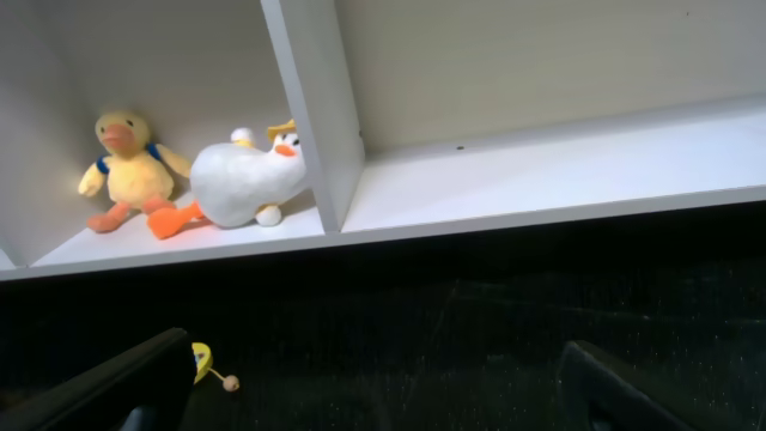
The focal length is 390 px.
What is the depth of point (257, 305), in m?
0.403
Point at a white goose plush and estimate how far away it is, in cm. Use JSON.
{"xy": [245, 180], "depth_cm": 33.6}
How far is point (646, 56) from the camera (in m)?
0.429
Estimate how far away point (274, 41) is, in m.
0.255
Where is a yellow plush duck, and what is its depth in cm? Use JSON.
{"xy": [139, 183], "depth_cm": 42.3}
